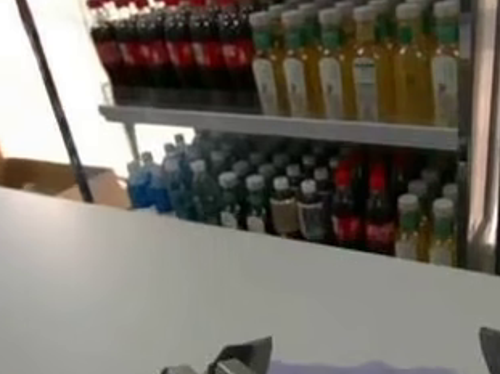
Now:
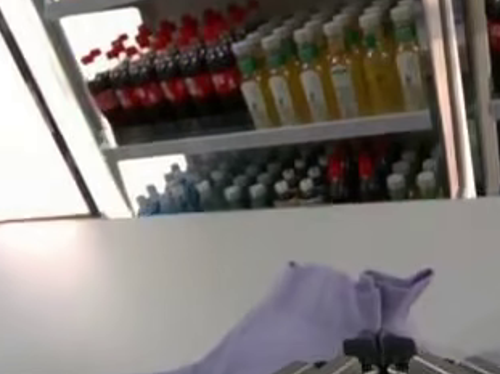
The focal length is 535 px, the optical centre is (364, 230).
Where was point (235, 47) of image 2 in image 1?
[253, 17]
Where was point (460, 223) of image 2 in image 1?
[447, 313]
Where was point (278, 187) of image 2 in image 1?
[278, 182]
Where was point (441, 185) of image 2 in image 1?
[459, 217]
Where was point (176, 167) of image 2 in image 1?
[179, 138]
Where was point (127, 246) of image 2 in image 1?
[33, 240]
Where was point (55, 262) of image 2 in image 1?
out of view
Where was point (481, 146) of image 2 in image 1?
out of view
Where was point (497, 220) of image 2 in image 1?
out of view
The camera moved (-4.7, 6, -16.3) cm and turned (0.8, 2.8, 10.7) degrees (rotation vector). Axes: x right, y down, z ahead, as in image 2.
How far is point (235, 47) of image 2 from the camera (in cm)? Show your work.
In image 1: (253, 17)
Lens distortion: small
Without the rotation = (253, 17) rotated by (-0.8, -2.8, -10.7) degrees = (189, 50)
Disparity in x = 189 - 235 = -46 px
Pixels from centre = 189 - 364 = -175 px
Depth = (focal length × move right - pixels from centre × move ahead) / disparity = (535 × (-4.7) - (-175) × (-16.3)) / (-46) = (-2514.5 - 2852.5) / (-46) = -5367 / (-46) = 116.7 cm
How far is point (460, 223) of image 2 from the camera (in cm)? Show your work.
In image 1: (447, 313)
Lens distortion: small
Without the rotation = (447, 313) rotated by (-0.8, -2.8, -10.7) degrees = (435, 306)
Disparity in y = 306 - 223 = 83 px
Pixels from centre = 306 - 230 = 76 px
Depth = (focal length × move down - pixels from centre × move ahead) / disparity = (535 × 6 - 76 × (-16.3)) / 83 = (3210 - (-1238.8)) / 83 = 4448.8 / 83 = 53.6 cm
